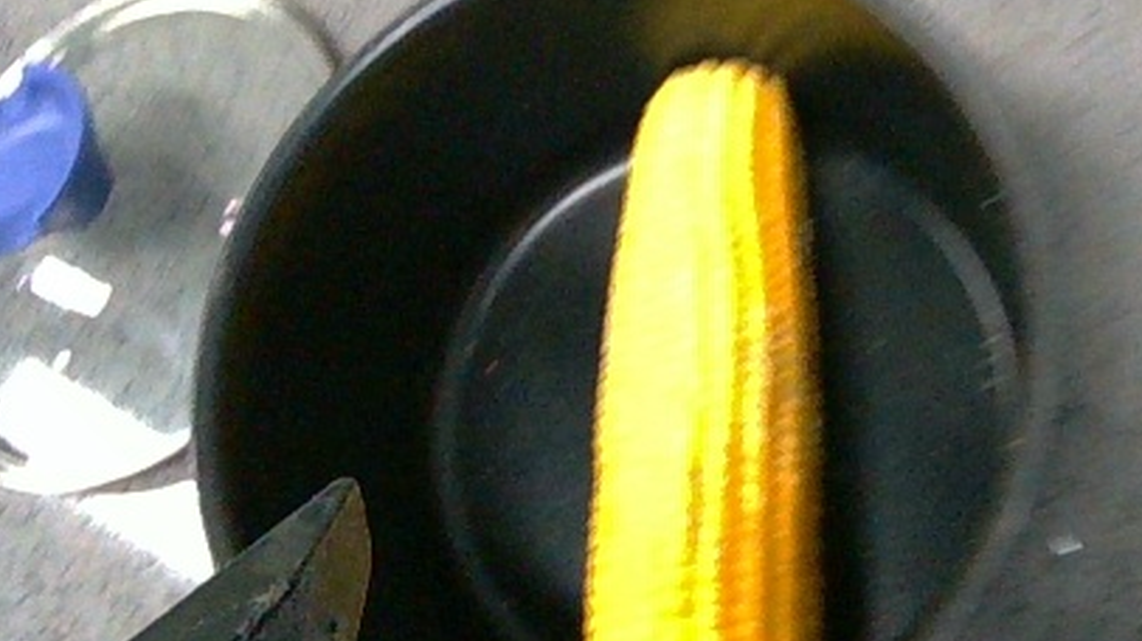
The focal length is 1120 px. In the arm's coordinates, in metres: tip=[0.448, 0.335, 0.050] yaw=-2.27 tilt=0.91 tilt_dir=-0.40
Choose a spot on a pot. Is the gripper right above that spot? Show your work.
Pot: at (412, 285)
Where the gripper would land: (949, 566)
Offset right in the image ~ -0.137 m
Offset up in the image ~ 0.073 m
Image right, in the arm's axes = (cos(yaw), sin(yaw)) = (cos(-2.27), sin(-2.27)) = (-0.644, -0.765)
Image up, in the arm's axes = (-sin(yaw), cos(yaw)) = (0.765, -0.644)
Move = offset right * image right + offset up * image up = -0.137 * (-0.644, -0.765) + 0.073 * (0.765, -0.644) = (0.144, 0.058) m
Target = tip + move = (0.448, 0.335) + (0.144, 0.058) = (0.592, 0.393) m
Length of the move = sqrt(0.144**2 + 0.058**2) = 0.155 m
Lined up (within 0.02 m)? 0.155 >= 0.02, so no
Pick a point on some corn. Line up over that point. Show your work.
Corn: at (704, 510)
Where the gripper would land: (949, 566)
Offset right in the image ~ -0.053 m
Offset up in the image ~ 0.014 m
Image right, in the arm's axes = (cos(yaw), sin(yaw)) = (cos(-2.27), sin(-2.27)) = (-0.644, -0.765)
Image up, in the arm's axes = (-sin(yaw), cos(yaw)) = (0.765, -0.644)
Move = offset right * image right + offset up * image up = -0.053 * (-0.644, -0.765) + 0.014 * (0.765, -0.644) = (0.045, 0.032) m
Target = tip + move = (0.448, 0.335) + (0.045, 0.032) = (0.493, 0.367) m
Length of the move = sqrt(0.045**2 + 0.032**2) = 0.055 m
Lined up already (within 0.02 m)? 0.055 >= 0.02, so no
